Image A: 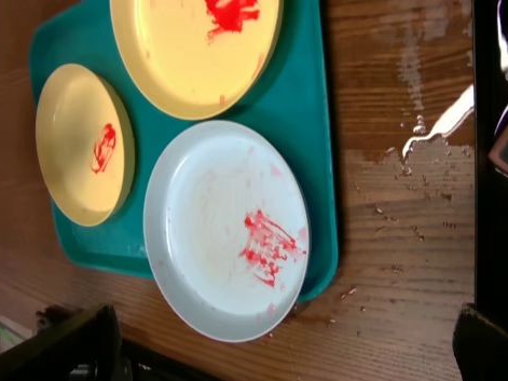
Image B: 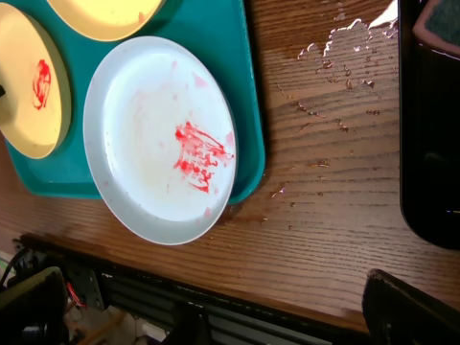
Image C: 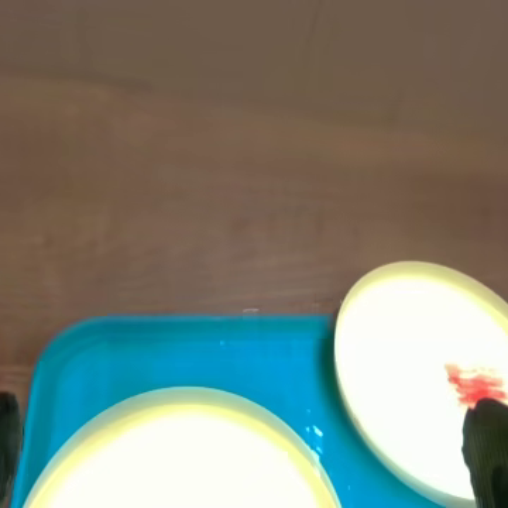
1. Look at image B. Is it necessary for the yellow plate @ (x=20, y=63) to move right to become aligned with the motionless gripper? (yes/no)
Yes
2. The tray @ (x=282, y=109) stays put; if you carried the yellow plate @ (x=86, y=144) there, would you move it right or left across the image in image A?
Right
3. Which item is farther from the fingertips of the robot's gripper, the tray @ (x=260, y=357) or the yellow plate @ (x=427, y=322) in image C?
The yellow plate
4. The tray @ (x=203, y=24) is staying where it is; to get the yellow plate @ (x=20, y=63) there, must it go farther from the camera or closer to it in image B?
Closer
